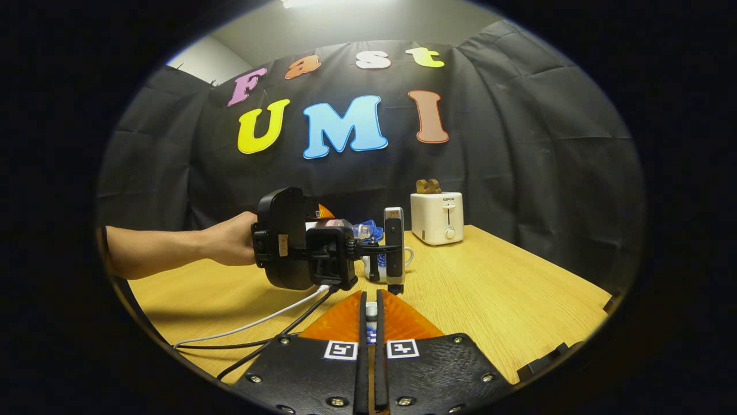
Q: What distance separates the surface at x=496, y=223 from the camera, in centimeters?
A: roughly 67.5 cm
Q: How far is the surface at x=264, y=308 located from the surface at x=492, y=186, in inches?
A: roughly 35.5 in
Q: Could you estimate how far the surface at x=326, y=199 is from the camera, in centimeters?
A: roughly 74.6 cm
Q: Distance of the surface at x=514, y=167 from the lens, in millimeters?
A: roughly 580 mm
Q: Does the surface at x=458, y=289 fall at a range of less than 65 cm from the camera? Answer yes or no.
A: yes
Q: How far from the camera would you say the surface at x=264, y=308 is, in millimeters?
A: roughly 243 mm
